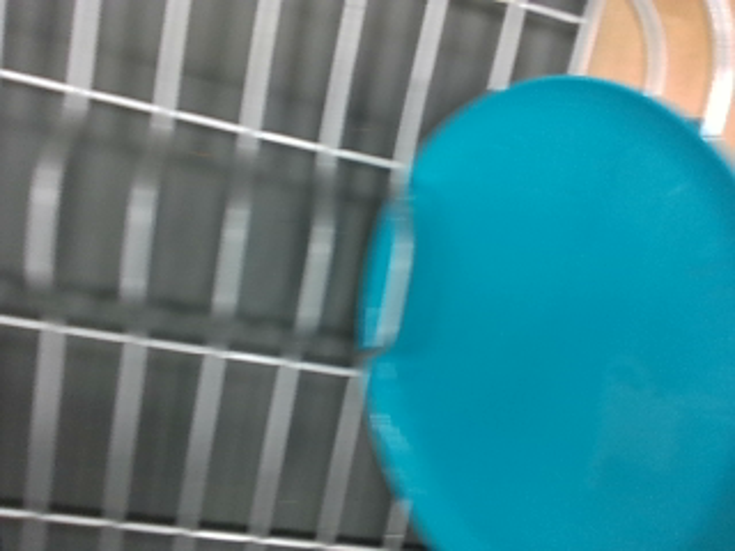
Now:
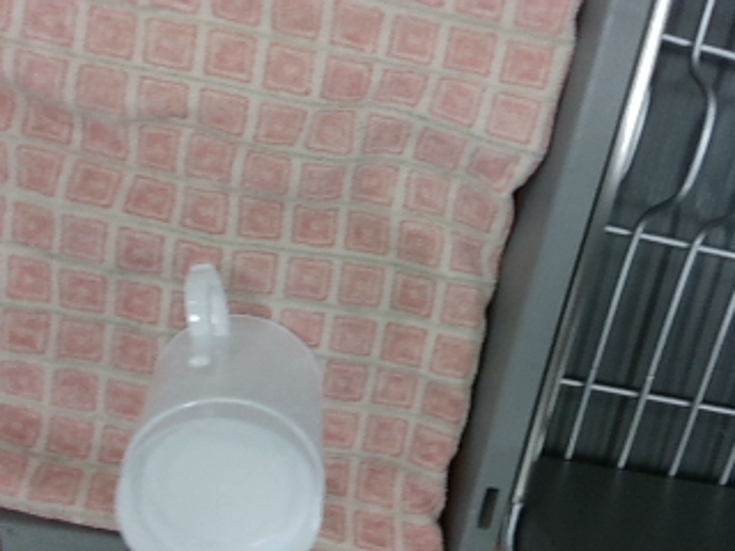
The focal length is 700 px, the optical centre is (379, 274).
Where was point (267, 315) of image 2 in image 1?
out of view
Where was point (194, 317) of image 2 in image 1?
out of view
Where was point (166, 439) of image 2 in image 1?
out of view
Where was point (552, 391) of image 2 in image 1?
out of view
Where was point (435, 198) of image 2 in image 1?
out of view
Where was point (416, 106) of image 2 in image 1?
out of view
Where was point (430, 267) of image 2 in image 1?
out of view
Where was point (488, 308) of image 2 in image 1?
out of view
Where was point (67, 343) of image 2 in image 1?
out of view
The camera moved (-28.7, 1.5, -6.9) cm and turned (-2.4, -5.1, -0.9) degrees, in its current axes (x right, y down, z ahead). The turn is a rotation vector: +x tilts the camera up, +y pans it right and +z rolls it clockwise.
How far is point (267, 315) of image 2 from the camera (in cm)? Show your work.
In image 1: out of view, so can't triangulate
Depth ≈ 29.4 cm
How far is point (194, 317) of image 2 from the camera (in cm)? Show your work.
In image 1: out of view, so can't triangulate
Depth ≈ 24.4 cm
